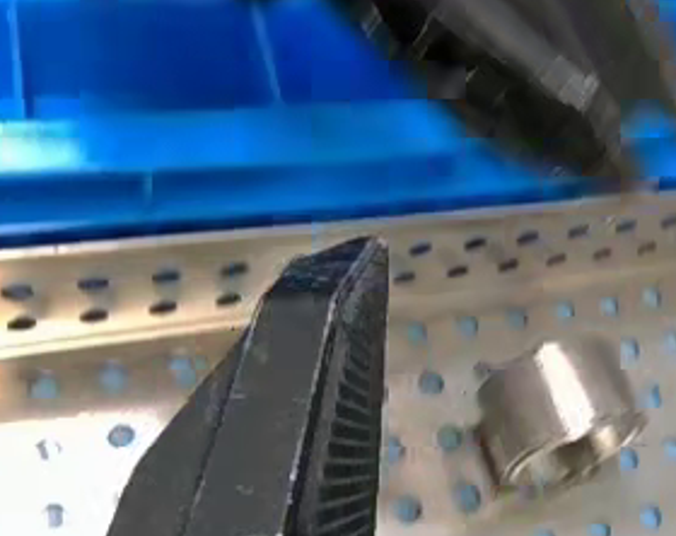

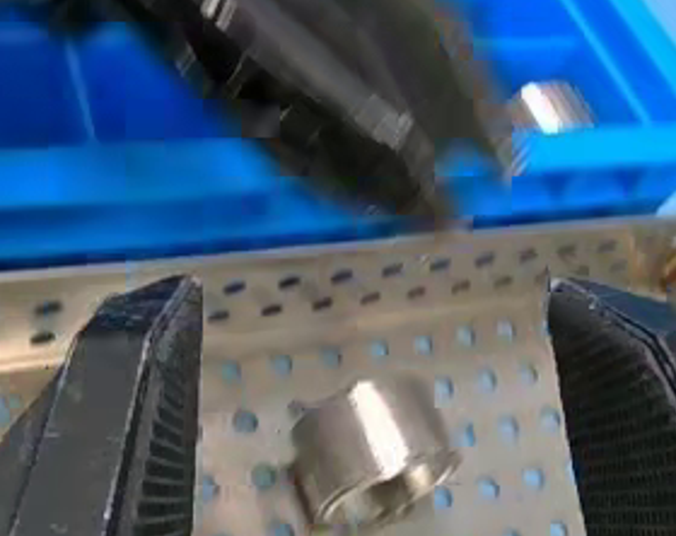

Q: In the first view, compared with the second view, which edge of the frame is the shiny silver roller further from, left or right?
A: left
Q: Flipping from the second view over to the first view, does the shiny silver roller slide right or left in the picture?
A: right
